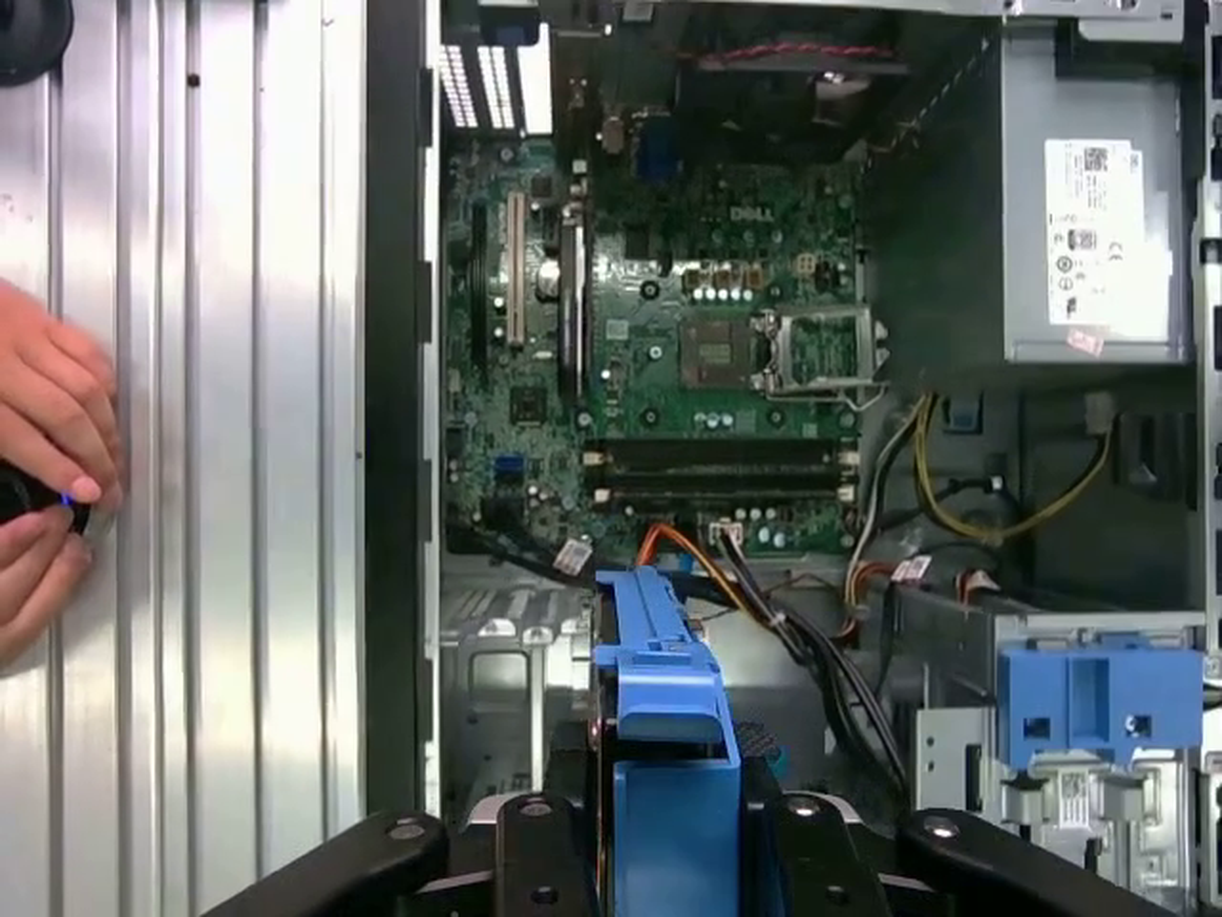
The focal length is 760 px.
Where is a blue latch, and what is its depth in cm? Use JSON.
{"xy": [676, 803], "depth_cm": 12.6}
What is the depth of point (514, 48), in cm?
34.8
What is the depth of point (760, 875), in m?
0.111
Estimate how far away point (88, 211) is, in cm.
45.0
